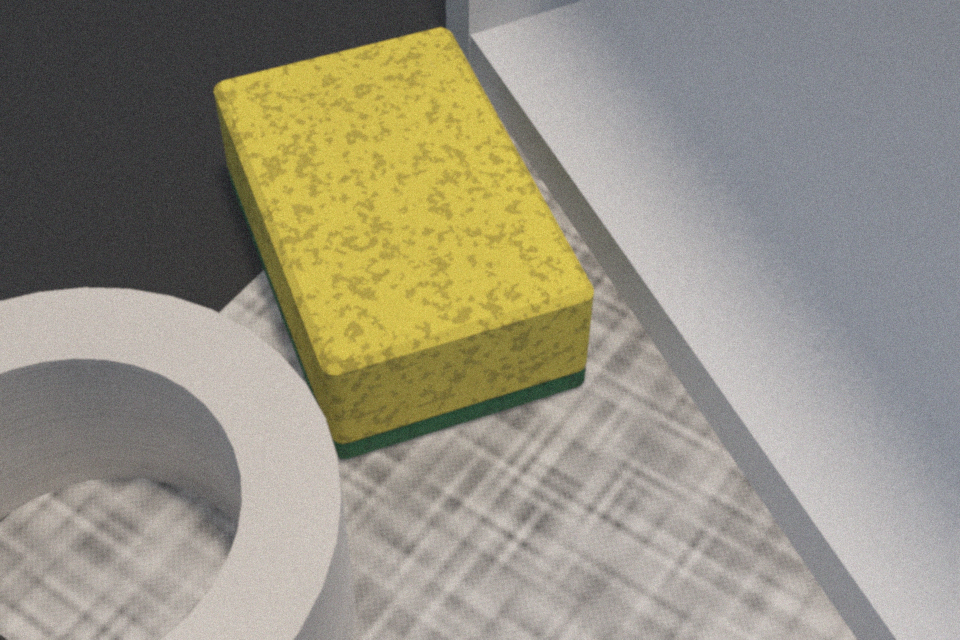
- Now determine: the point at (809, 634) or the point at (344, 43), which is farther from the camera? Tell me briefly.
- The point at (344, 43) is further away.
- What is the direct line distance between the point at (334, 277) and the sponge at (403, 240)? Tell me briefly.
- Approximately 0.8 inches.
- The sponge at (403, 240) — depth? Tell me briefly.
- Somewhere near 13.8 inches.
